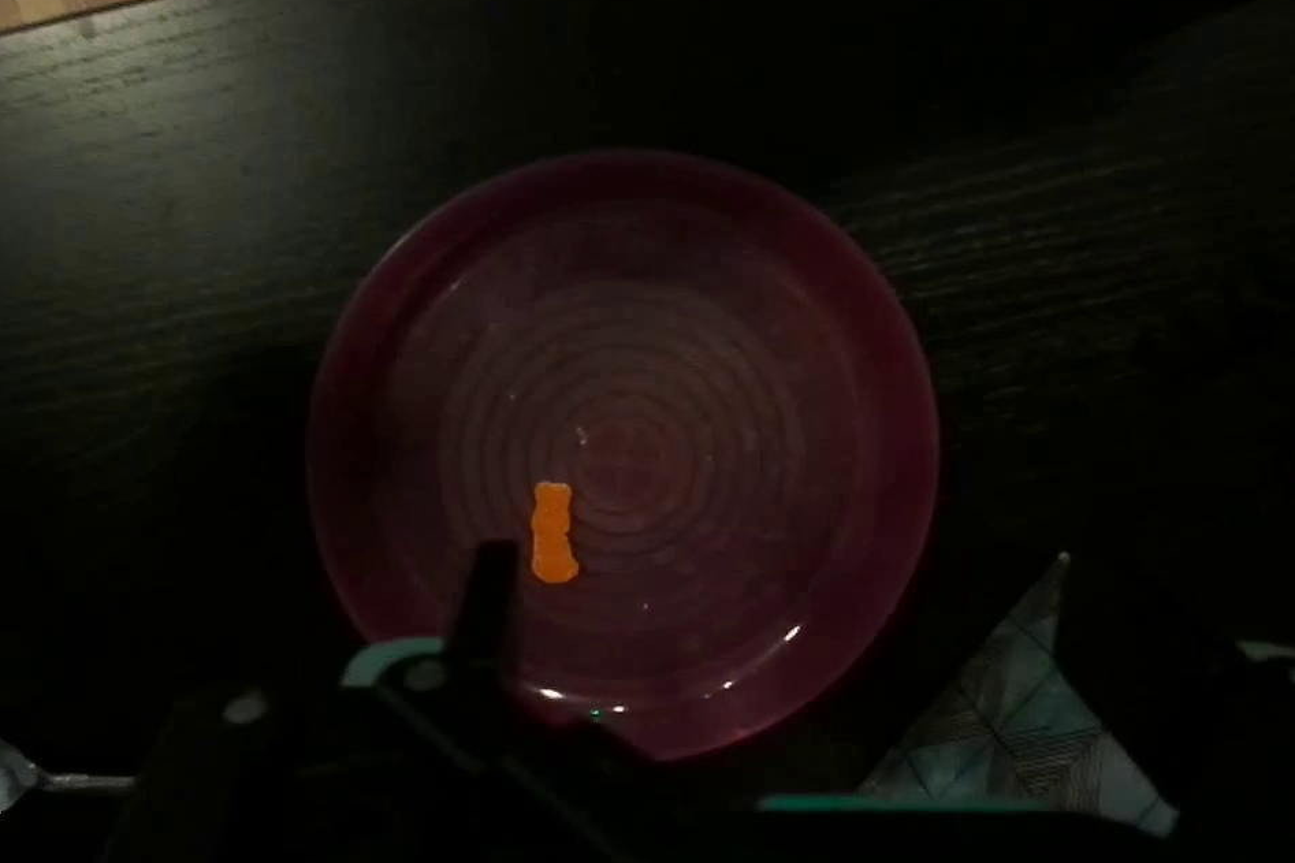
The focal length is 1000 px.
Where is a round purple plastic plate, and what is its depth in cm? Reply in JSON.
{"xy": [882, 431], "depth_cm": 30.6}
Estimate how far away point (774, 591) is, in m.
0.320
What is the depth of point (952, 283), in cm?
30.2
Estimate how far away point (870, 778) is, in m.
0.331
